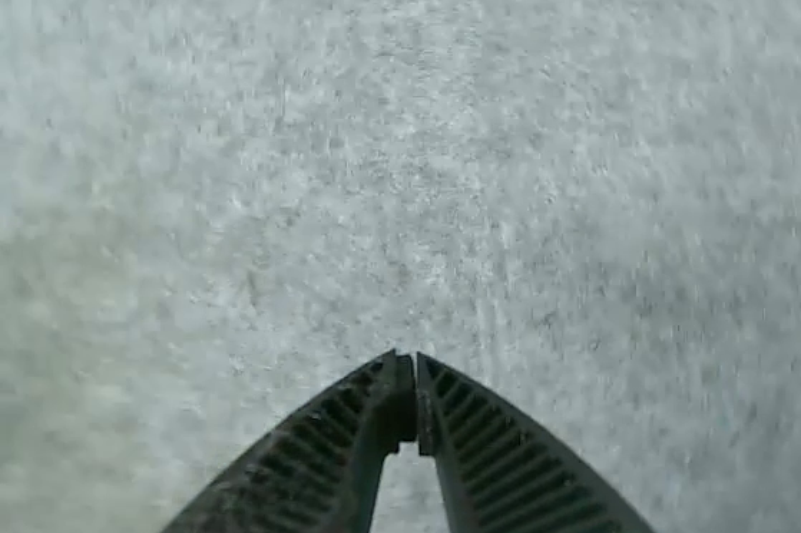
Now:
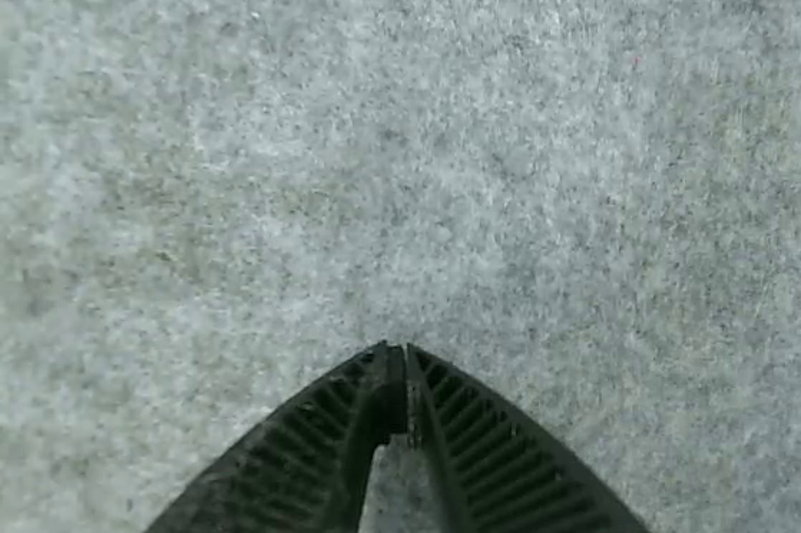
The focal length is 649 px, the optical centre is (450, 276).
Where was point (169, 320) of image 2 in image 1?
hidden
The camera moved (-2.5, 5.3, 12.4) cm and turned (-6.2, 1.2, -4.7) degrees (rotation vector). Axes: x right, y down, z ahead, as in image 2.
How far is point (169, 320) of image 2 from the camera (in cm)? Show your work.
Match in image 1: hidden, so can't triangulate
Depth ≈ 13.2 cm
